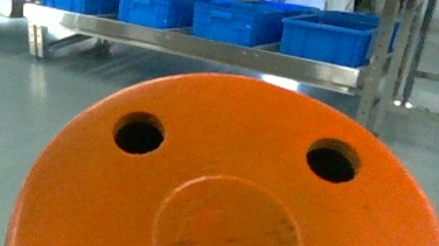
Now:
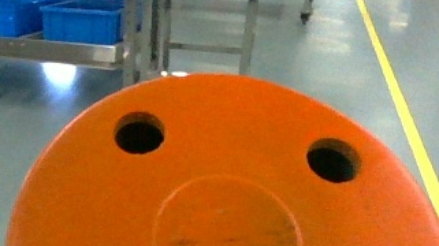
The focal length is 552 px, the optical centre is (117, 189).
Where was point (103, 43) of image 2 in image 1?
[346, 64]
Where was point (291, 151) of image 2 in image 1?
moved
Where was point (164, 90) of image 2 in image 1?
moved
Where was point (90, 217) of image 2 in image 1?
moved
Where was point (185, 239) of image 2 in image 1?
moved
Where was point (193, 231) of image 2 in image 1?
moved
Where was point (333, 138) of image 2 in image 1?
on the gripper
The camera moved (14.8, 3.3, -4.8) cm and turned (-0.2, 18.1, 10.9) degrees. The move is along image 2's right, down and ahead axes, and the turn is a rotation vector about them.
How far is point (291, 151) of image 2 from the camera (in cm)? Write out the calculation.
In image 1: it moved, so can't triangulate
Depth by eye ≈ 8.3 cm
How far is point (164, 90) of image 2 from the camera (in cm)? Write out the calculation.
In image 1: it moved, so can't triangulate
Depth by eye ≈ 8.4 cm
